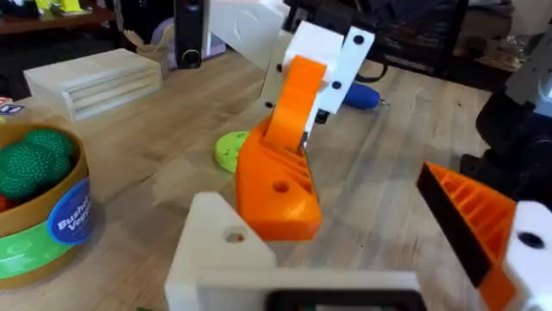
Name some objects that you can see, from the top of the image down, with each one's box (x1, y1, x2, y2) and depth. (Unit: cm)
1. wooden box: [24, 49, 162, 121], 51.1 cm
2. blue screwdriver: [343, 83, 388, 110], 63.0 cm
3. small wooden container: [0, 124, 88, 289], 24.0 cm
4. green textured ball: [23, 129, 73, 156], 29.2 cm
5. lime green disc: [215, 131, 248, 173], 45.6 cm
6. green textured ball: [0, 143, 54, 184], 26.7 cm
7. green textured ball: [45, 156, 72, 185], 29.3 cm

